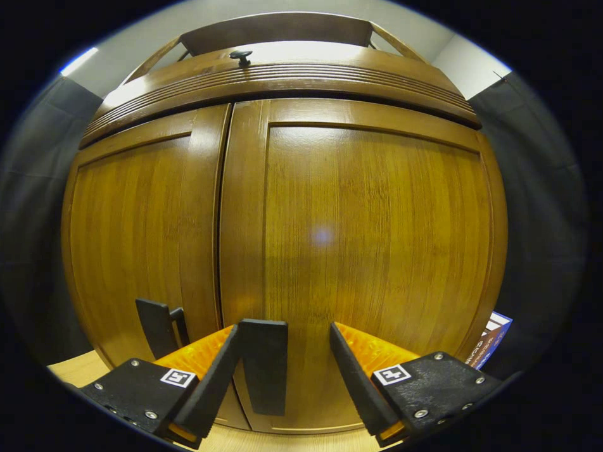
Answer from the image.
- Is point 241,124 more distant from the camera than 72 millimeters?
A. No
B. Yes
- B.
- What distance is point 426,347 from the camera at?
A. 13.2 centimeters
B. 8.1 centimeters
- A.
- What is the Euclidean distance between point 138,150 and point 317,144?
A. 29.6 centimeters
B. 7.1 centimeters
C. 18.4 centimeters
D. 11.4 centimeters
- C.
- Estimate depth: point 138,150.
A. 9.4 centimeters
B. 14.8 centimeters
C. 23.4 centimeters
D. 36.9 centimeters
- B.
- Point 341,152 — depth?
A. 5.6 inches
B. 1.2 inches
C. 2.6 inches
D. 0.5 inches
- A.
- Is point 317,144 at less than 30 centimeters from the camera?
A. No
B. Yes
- B.
